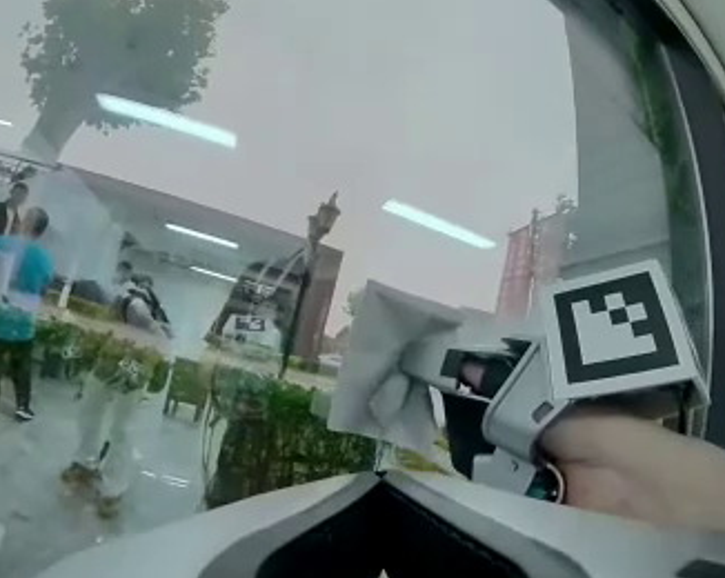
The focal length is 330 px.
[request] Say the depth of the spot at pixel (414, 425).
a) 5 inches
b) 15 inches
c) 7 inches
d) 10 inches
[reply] d)
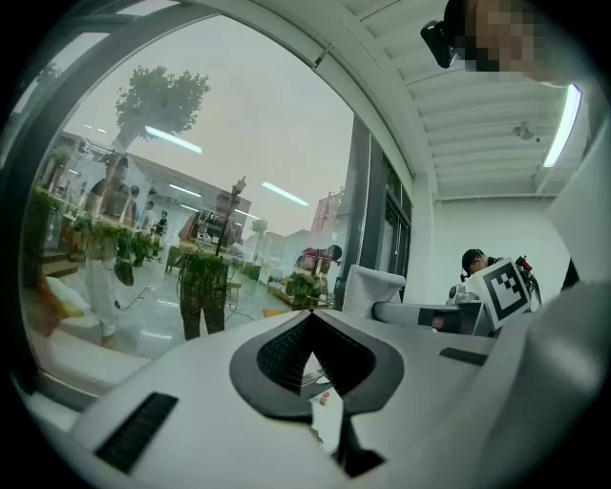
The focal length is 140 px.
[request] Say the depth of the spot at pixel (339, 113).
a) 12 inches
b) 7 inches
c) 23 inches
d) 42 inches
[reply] d)
